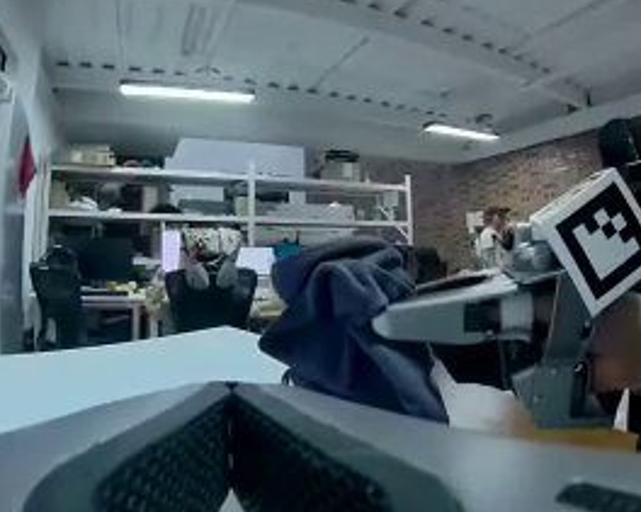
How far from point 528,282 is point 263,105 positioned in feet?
13.42

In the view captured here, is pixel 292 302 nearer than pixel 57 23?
Yes

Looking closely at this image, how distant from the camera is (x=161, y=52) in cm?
274.1

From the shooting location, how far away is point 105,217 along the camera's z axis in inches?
114.52

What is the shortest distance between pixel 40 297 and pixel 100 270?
0.73 meters

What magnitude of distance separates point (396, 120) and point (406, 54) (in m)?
1.33

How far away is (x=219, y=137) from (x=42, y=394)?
3.85 metres

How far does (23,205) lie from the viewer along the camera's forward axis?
34.24 inches

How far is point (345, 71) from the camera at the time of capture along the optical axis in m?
3.44

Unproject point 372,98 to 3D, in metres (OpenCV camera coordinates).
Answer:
(0.667, -1.824, 4.143)

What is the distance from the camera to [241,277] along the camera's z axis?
200.5cm

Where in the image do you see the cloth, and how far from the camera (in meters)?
(343, 321), 0.261 meters

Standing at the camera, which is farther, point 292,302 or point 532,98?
point 532,98

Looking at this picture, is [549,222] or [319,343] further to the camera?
[319,343]

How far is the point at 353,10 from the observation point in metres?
2.33

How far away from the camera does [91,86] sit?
2.82 meters

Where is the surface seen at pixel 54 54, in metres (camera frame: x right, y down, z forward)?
(-2.358, -1.836, 2.445)

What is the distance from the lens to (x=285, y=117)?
13.294 feet
